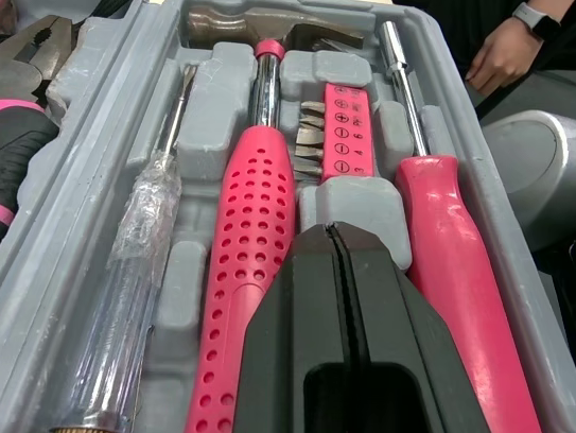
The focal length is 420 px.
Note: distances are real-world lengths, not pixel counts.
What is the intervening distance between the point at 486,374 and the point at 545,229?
7.89 inches

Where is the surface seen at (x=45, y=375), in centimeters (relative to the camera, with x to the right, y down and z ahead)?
(-4.6, 3.0, 8.1)

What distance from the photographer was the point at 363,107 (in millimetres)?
138

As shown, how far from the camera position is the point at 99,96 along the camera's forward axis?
0.419ft

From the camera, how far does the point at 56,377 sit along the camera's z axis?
0.268ft

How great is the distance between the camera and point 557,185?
0.231 meters

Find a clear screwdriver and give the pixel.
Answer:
(129, 286)

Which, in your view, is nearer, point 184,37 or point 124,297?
point 124,297

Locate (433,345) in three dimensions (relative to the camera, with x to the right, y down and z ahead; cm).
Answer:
(2.1, 1.9, 6.0)

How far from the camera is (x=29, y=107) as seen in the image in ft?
0.400

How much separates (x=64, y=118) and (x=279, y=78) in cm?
7.2

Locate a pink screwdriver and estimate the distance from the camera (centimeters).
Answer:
[459, 256], 10.4 centimeters

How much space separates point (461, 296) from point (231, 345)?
54 millimetres

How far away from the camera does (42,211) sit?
0.099m

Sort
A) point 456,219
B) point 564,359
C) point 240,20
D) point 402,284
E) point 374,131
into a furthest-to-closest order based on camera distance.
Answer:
point 240,20, point 374,131, point 456,219, point 564,359, point 402,284

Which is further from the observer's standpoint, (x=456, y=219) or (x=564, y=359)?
(x=456, y=219)

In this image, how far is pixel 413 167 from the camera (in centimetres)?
12.6

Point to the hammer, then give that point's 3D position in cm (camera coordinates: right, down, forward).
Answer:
(258, 212), at (-0.8, -0.1, 10.7)

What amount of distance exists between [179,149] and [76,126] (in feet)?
0.095

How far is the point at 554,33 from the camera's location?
2.269 feet
